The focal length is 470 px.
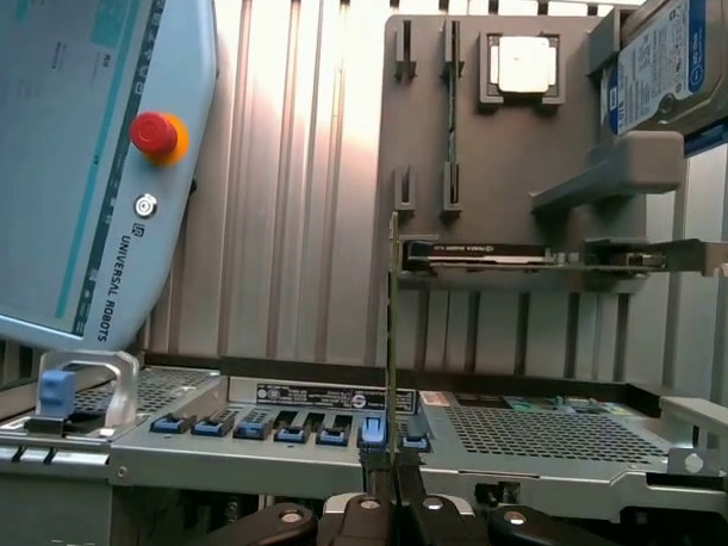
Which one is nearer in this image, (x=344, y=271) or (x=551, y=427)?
(x=551, y=427)

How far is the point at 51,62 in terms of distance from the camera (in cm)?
34.9

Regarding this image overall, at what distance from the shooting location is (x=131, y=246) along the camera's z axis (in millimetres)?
343

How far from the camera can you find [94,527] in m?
0.212

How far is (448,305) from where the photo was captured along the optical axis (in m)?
0.375

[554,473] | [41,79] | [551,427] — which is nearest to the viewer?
[554,473]

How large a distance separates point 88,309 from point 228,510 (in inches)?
7.21

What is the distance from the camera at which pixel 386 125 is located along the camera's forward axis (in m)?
0.369

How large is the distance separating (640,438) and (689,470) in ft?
0.158

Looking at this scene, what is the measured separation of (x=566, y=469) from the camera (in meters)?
0.214

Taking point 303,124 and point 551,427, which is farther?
point 303,124

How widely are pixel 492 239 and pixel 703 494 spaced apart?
206 mm

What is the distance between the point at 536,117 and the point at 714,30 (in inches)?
5.24

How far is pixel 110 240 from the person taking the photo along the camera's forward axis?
34.4 centimetres

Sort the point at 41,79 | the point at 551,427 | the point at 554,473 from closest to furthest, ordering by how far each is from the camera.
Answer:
1. the point at 554,473
2. the point at 551,427
3. the point at 41,79

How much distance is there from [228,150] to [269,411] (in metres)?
0.206

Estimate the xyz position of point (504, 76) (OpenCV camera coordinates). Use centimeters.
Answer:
(10.6, -14.8, 35.3)

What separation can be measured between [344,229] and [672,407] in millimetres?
260

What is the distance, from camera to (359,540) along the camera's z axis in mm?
88

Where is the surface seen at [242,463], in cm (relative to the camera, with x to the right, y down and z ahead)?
(-5.4, 8.4, 20.6)

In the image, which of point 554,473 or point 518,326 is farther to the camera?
point 518,326

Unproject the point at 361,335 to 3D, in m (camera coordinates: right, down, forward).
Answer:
(-0.002, 0.050, 0.372)

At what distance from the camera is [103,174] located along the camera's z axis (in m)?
0.347
